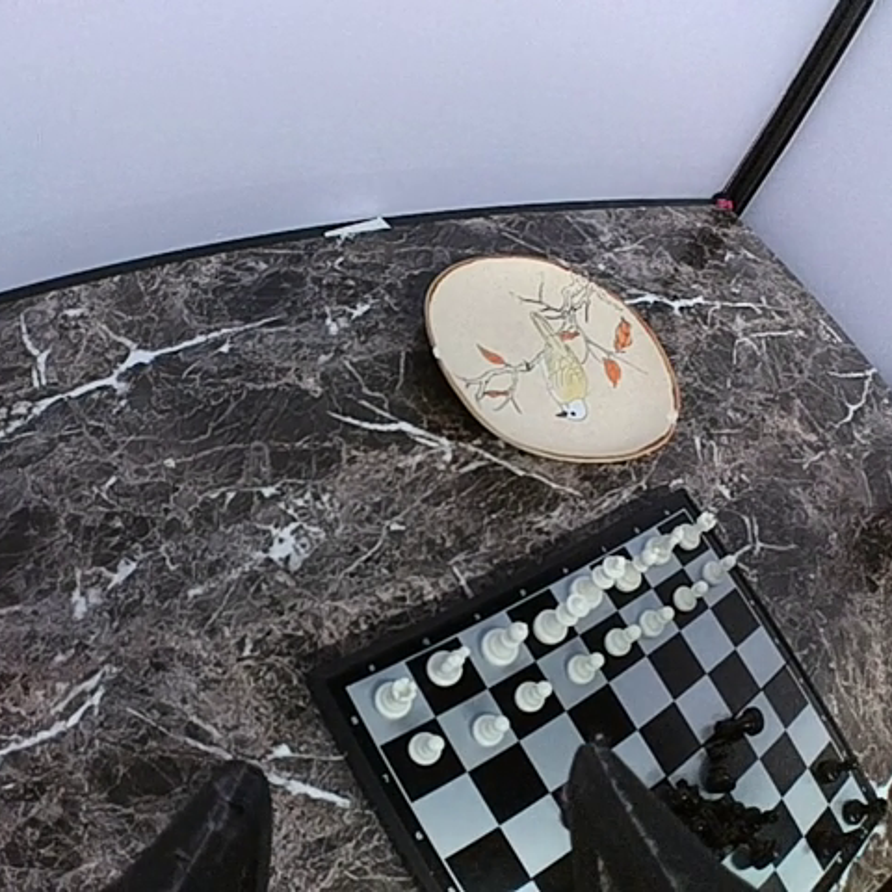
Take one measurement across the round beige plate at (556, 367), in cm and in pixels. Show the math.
Actual size ≈ 20.0 cm
Edges: (428, 295), (672, 430)
Apparent size = √((672 − 428)² + (430 − 295)²) = 279 px
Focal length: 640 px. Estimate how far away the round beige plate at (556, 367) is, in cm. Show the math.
Distance = focal length × actual size / apparent size = 640 × 20.0 / 279 = 45.9 cm
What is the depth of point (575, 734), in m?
0.300
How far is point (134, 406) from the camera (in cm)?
36.9
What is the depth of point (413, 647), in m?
0.310
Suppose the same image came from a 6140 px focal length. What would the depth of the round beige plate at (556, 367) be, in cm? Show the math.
Distance = focal length × actual size / apparent size = 6140 × 20.0 / 279 = 440.1 cm
